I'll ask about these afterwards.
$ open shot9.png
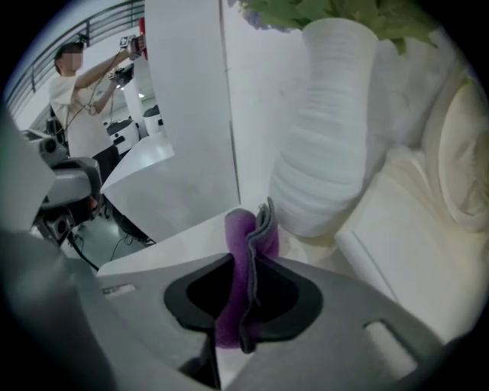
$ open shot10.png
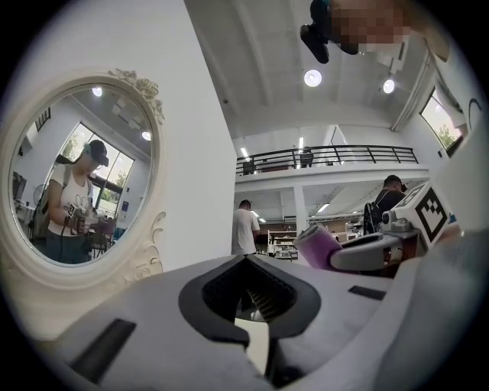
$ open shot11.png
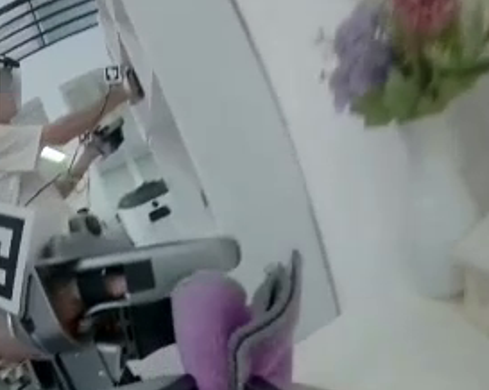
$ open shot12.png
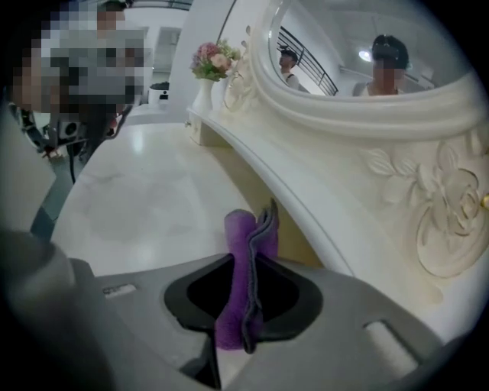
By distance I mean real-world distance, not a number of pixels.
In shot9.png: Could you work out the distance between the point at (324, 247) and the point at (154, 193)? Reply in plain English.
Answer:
About 58.8 centimetres.
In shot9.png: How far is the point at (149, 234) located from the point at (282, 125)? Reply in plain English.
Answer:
Close to 78.0 centimetres.
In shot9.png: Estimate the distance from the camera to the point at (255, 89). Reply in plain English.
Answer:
That's 24.3 centimetres.
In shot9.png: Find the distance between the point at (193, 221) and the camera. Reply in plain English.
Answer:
Close to 64.4 centimetres.
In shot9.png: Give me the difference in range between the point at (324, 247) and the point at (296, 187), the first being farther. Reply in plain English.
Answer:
The point at (324, 247) sits 2.6 centimetres further back.
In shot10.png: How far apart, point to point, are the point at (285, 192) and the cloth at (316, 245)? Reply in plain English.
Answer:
roughly 317.5 centimetres
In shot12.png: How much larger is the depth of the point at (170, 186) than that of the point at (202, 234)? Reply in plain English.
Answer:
The point at (170, 186) is farther by 3.6 centimetres.
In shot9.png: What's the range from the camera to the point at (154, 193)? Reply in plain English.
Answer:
That's 42.8 centimetres.
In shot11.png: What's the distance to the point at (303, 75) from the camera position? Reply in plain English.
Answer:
Approximately 56.8 centimetres.
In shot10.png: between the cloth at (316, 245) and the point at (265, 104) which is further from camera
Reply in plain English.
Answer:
Probably the point at (265, 104).
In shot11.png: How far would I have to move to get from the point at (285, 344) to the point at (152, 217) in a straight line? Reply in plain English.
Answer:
Looks like 188.4 centimetres.
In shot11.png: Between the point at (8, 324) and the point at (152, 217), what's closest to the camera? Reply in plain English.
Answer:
I'd say the point at (8, 324).
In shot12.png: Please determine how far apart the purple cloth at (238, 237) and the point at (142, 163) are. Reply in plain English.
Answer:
roughly 25.0 centimetres
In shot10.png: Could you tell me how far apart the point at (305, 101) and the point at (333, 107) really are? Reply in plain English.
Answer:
Around 106.5 centimetres.
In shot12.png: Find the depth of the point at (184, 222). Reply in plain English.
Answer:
It's 13.7 centimetres away.
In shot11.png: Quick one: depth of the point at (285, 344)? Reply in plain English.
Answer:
It's 10.4 centimetres away.
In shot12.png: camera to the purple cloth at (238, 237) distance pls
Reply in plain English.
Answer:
Close to 10.6 centimetres.
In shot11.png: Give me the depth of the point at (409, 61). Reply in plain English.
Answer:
Somewhere near 21.8 centimetres.
